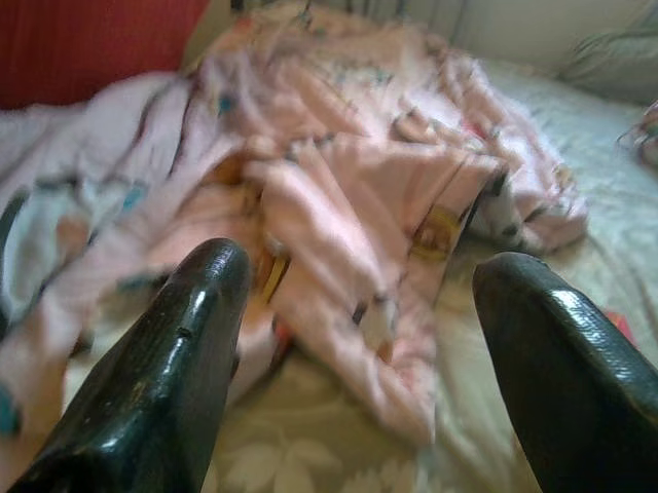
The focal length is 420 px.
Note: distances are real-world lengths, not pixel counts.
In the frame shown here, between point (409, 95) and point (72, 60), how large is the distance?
0.642 metres

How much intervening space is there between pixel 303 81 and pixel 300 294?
1.827 ft

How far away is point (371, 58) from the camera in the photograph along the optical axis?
1.008m

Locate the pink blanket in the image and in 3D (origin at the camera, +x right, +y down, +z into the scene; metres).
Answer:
(338, 195), at (0.008, -0.052, 0.437)

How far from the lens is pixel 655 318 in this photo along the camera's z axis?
1.652 feet

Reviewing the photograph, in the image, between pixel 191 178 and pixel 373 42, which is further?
pixel 373 42

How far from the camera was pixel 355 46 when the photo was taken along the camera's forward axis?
1039mm

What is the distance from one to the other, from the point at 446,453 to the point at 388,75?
2.758 feet

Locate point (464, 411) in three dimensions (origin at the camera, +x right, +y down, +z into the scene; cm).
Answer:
(11.2, 14.1, 34.6)

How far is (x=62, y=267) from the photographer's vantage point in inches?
12.59

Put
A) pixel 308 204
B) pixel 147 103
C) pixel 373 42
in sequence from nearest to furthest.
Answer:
pixel 308 204
pixel 147 103
pixel 373 42

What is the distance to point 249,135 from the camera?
58.3cm

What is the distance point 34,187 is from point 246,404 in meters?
0.245

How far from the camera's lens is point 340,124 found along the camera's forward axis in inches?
26.05

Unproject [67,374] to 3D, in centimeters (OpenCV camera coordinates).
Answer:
(-16.9, 8.4, 26.3)

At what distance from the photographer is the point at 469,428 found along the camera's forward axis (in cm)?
33.6

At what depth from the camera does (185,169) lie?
0.452m

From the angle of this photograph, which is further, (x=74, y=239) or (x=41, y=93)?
(x=41, y=93)
